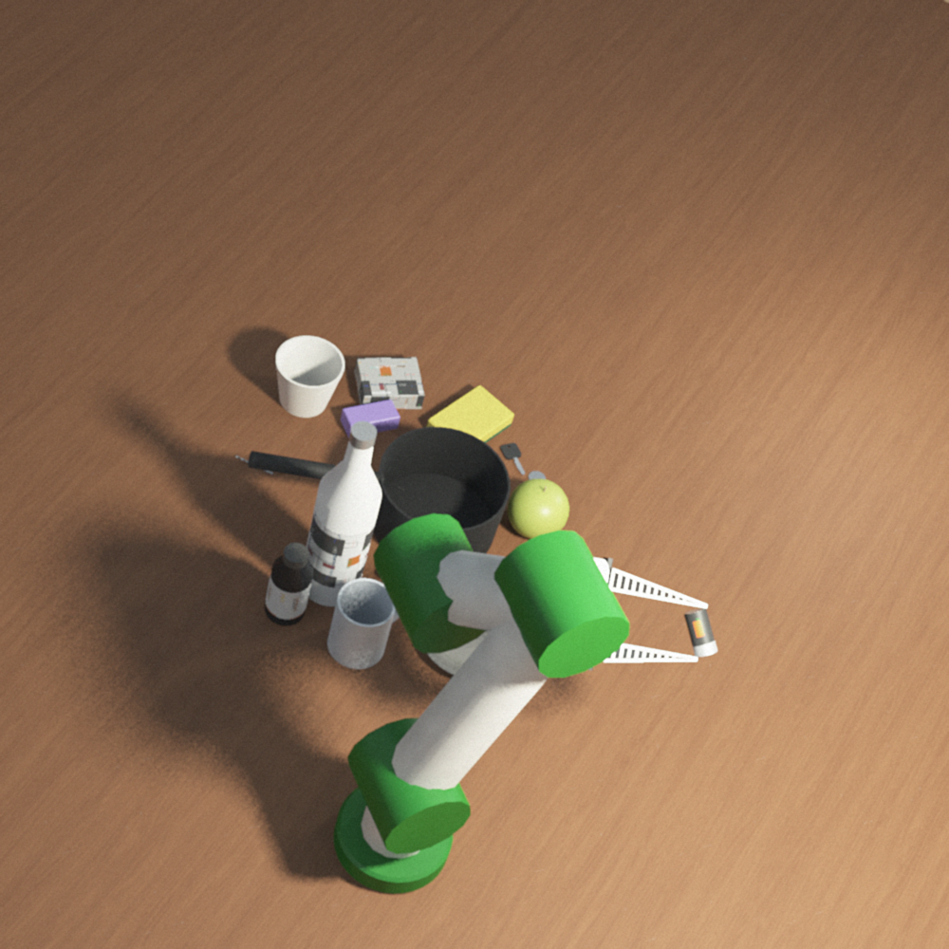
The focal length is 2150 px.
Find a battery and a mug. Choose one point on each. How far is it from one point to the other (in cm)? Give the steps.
Battery: pixel (700, 632), depth ~ 240.0 cm
Mug: pixel (361, 623), depth ~ 258.4 cm
Offset across the image ~ 38.8 cm
Depth offset = 258.4 - 240.0 = 18.4 cm
Straight-line distance = sqrt(offset across the image**2 + depth offset**2) = sqrt(38.8**2 + 18.4**2) = 42.9 cm
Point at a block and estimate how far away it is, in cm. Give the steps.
Pixel: (372, 414)
Opposite edges: (342, 423), (396, 413)
Span in pixels = sqrt((396 - 342)**2 + (423 - 413)**2) = 55 px
Physical span ~ 7.5 cm
Depth = focal length * physical span / span in pixels = 2150 * 7.5 / 55 = 293.2 cm
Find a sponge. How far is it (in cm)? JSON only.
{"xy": [474, 415], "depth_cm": 291.5}
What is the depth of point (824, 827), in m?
2.635
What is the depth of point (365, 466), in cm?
253.0
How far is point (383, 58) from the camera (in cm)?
337.6
